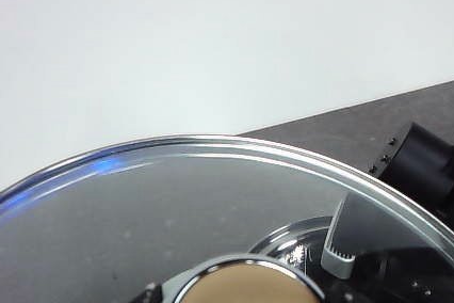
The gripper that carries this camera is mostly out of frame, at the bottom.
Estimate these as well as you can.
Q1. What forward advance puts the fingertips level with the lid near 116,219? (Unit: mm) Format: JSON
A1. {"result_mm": 77}

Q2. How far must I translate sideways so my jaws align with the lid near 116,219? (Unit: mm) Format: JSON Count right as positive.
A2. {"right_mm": -56}

